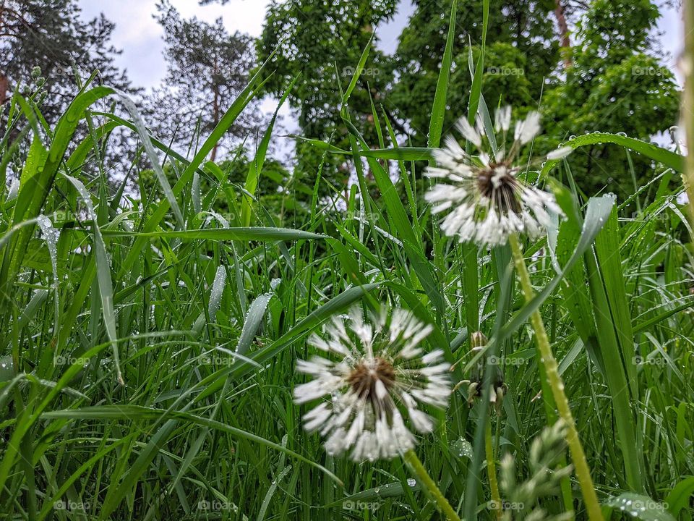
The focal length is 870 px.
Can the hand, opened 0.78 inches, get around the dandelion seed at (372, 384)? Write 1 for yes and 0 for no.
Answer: 0
